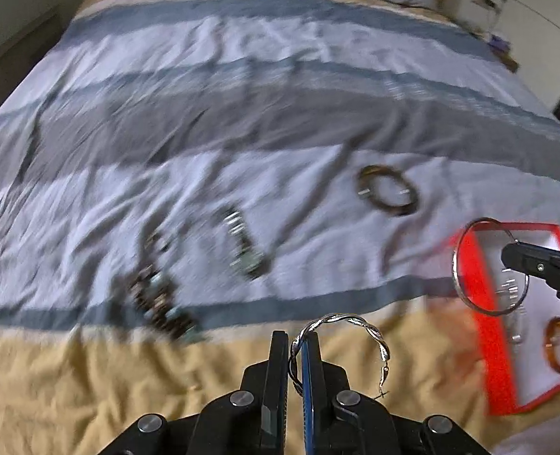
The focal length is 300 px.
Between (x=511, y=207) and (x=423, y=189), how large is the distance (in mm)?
163

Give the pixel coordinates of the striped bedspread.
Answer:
(239, 81)

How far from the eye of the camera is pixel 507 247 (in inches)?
6.70

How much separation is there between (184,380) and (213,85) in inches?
16.50

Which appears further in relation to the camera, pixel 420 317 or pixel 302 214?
pixel 302 214

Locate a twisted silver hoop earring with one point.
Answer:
(352, 324)

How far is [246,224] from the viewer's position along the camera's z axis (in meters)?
0.290

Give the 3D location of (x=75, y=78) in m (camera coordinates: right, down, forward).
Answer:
(-0.453, -0.346, 0.479)

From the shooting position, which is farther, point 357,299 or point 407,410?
point 357,299

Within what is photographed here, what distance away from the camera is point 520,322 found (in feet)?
0.816

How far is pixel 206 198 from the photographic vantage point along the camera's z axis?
0.993 ft

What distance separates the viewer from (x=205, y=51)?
509 mm

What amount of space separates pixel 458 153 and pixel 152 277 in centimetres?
44.1

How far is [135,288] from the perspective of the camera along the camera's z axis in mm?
243

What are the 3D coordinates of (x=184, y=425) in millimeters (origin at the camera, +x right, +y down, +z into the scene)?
(-27, 52, 64)

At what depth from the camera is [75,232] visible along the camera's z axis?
10.73 inches

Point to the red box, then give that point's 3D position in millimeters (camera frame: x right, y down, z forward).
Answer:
[486,368], at (204, 133, 215)

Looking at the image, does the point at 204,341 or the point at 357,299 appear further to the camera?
the point at 357,299

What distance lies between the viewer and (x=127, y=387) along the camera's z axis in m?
0.199

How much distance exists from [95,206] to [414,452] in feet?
1.162
